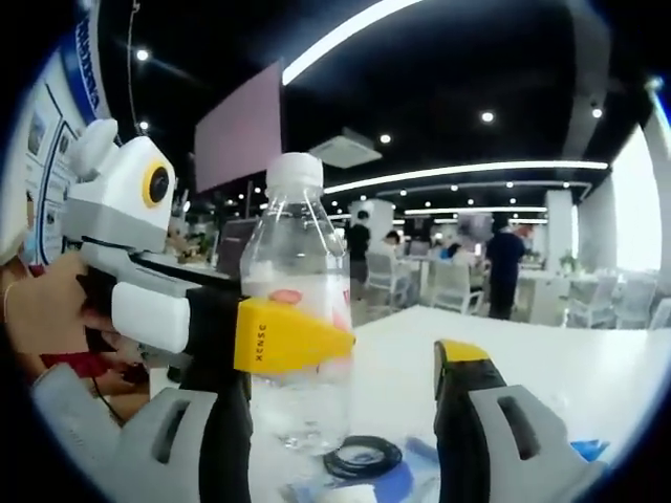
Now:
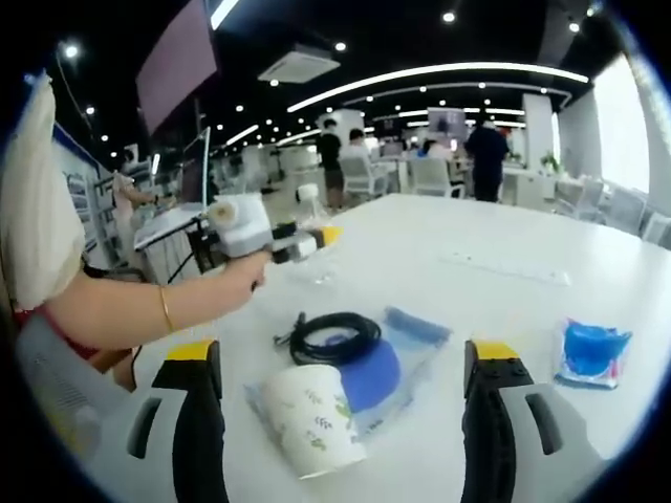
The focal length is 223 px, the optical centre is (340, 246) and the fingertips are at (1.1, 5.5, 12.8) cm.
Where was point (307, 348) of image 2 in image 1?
[341, 463]
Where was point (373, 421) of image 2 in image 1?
out of view
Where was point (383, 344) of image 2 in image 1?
[402, 464]
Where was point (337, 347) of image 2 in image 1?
[364, 464]
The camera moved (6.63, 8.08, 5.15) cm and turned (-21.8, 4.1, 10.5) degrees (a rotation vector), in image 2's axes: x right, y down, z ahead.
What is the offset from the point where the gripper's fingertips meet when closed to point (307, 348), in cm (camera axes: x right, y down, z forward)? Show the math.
Match in image 1: (341, 463)
Lens distortion: too large to triangulate
Estimated depth ≈ 23.3 cm
Right of the camera ≈ -3.8 cm
Down from the camera ≈ 11.6 cm
Offset = (right, down, depth) − fingertips = (-3.8, 11.6, 23.3) − (1.1, 5.5, 12.8) = (-4.9, 6.1, 10.5) cm
Between the fingers? no
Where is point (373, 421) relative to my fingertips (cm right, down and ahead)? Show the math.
Match in image 1: out of view, so can't triangulate
Estimated depth ≈ 15.2 cm
Right of the camera ≈ 2.9 cm
Down from the camera ≈ 15.7 cm
Offset = (right, down, depth) − fingertips = (2.9, 15.7, 15.2) − (1.1, 5.5, 12.8) = (1.8, 10.2, 2.4) cm
Between the fingers? no
